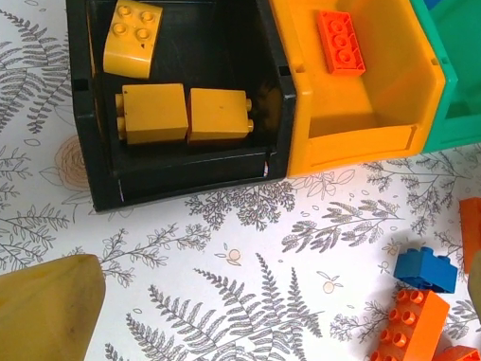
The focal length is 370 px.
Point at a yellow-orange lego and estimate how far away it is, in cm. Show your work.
Location: (135, 22)
Endpoints: (124, 75), (139, 1)
Span in pixels = sqrt((139 - 124)^2 + (75 - 1)^2) = 76 px
True span: about 5.7 cm
Distance = focal length * true span / span in pixels = 370 * 5.7 / 76 = 27.8 cm
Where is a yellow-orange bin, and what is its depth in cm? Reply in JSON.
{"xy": [373, 115], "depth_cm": 33.1}
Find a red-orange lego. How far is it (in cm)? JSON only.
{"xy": [418, 318], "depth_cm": 24.8}
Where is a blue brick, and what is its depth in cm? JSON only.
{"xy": [425, 271], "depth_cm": 26.3}
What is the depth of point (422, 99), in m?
0.28
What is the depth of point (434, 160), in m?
0.34
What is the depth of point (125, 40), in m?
0.26
